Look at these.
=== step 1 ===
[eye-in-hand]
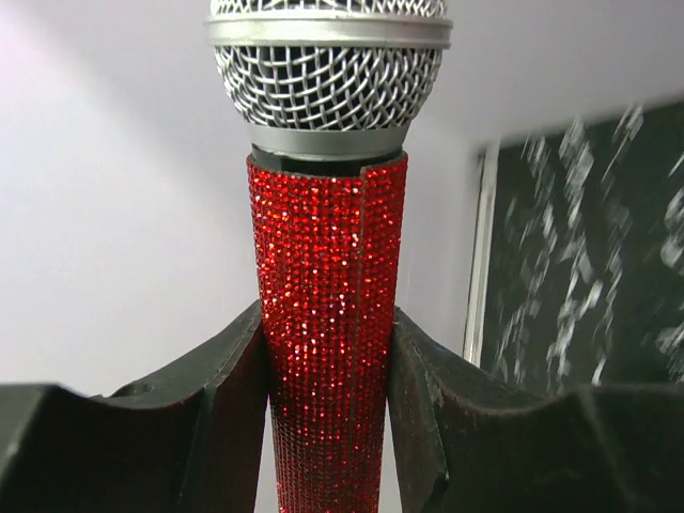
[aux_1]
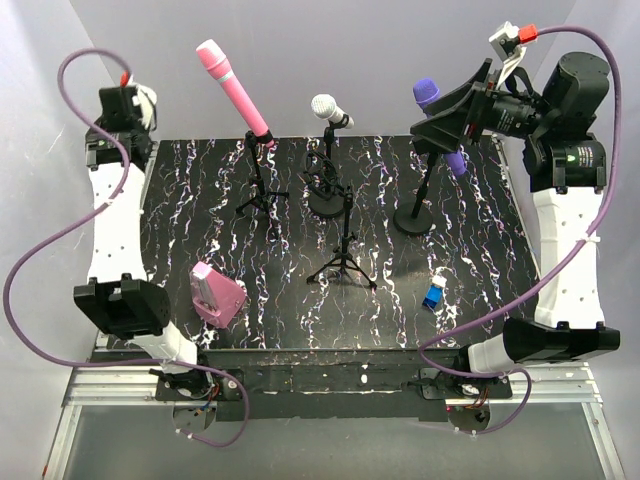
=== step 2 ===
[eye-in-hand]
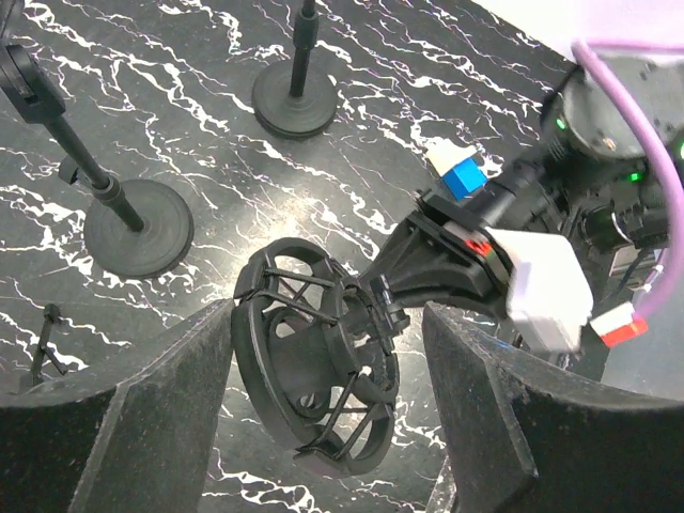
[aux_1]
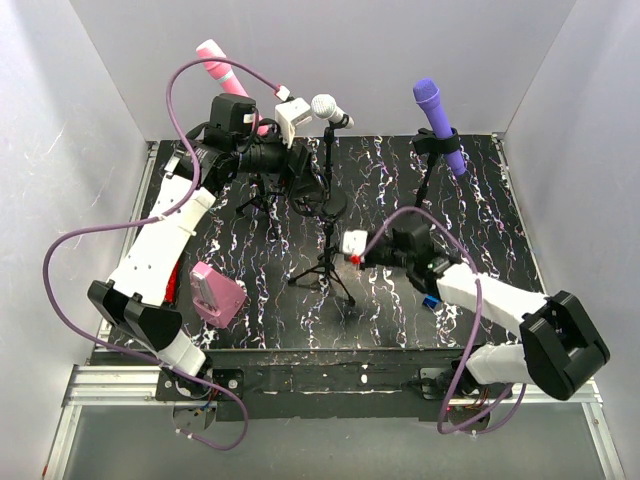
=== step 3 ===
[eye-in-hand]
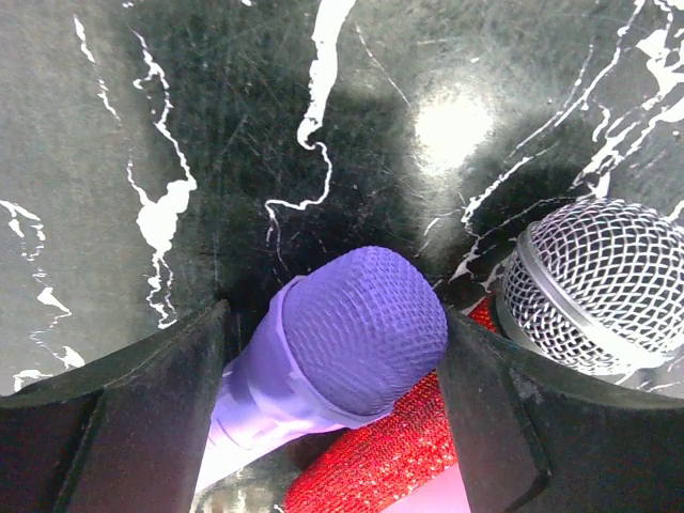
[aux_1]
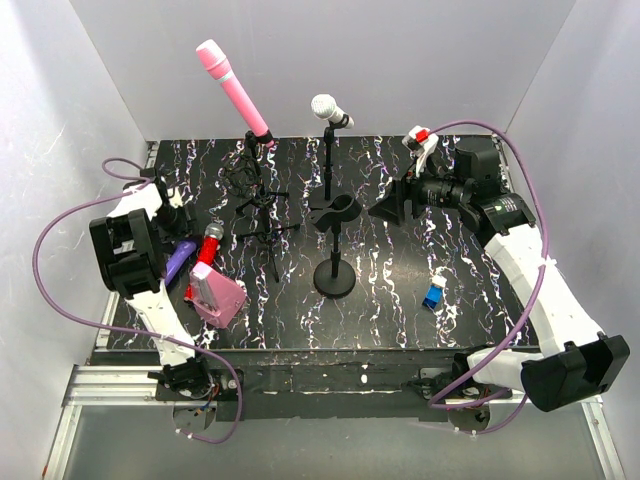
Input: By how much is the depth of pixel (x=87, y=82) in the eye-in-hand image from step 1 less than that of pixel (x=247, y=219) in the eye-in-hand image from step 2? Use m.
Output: 0.168
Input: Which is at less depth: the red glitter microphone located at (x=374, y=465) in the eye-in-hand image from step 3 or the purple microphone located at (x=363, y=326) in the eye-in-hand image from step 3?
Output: purple microphone
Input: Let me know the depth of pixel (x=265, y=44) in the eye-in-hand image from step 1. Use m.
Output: 0.073
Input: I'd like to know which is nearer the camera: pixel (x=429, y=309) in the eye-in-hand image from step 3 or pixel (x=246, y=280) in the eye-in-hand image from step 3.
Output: pixel (x=429, y=309) in the eye-in-hand image from step 3
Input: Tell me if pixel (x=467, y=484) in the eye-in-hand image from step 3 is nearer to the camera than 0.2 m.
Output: Yes.
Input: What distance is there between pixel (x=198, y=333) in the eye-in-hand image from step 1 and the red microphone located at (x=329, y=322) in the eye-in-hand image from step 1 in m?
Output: 0.313
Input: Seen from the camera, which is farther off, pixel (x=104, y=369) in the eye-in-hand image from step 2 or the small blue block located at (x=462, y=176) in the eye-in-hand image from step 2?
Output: small blue block located at (x=462, y=176) in the eye-in-hand image from step 2
